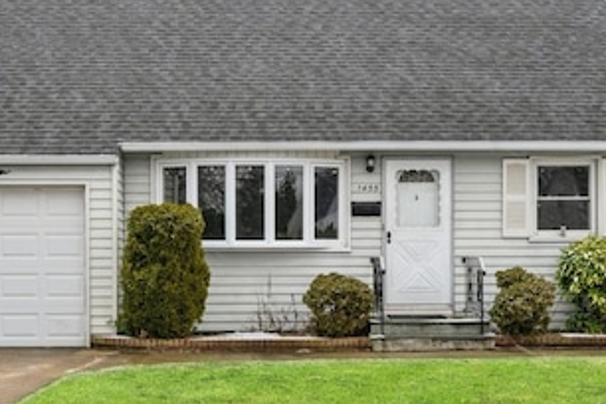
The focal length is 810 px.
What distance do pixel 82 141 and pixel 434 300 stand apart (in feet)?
18.1

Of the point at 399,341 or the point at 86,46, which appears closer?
the point at 399,341

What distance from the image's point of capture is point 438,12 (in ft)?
47.7

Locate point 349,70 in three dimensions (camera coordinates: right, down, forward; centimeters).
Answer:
(74, -209, 1299)

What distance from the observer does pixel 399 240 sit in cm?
1174

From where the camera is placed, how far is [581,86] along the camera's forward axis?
41.6ft

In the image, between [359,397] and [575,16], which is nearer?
[359,397]

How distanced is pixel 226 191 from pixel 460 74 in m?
4.24

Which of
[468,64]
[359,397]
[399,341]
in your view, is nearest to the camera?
[359,397]

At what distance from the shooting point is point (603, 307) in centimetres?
1104

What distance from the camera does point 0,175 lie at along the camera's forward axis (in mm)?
11105

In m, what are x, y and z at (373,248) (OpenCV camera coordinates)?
(1.02, 0.68, 11.72)

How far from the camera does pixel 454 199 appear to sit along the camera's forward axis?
1182cm

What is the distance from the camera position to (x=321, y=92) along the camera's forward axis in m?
12.5

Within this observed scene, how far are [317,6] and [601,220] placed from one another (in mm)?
6223

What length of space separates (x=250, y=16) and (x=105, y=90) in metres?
3.23

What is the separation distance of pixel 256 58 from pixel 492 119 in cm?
392

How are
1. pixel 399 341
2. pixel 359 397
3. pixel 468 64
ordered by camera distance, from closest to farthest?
1. pixel 359 397
2. pixel 399 341
3. pixel 468 64

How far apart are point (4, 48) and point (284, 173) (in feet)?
17.2

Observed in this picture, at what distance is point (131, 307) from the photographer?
10616 millimetres

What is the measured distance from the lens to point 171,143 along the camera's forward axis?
11442 millimetres

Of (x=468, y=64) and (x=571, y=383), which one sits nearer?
(x=571, y=383)

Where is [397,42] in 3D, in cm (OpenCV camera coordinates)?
(157, -266, 1369)
